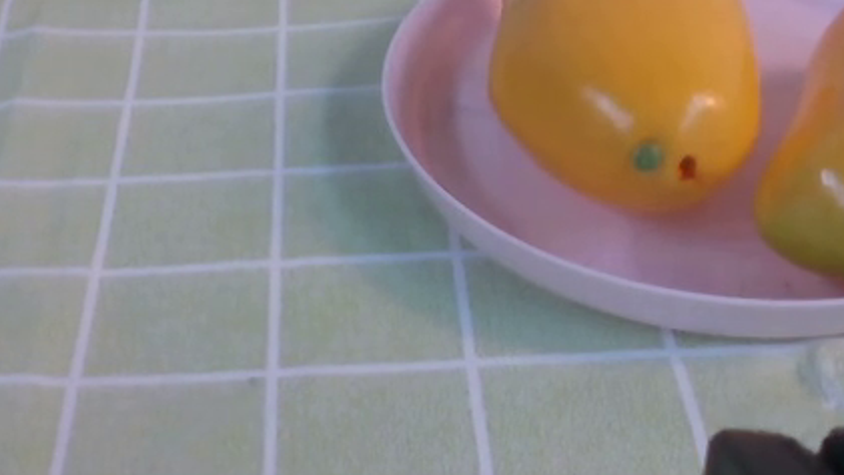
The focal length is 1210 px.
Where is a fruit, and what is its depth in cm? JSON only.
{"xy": [624, 73], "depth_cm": 29.5}
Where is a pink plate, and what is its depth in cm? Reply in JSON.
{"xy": [698, 273], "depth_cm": 31.1}
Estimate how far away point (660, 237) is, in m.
0.322
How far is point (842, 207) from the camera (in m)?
0.282
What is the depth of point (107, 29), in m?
0.424
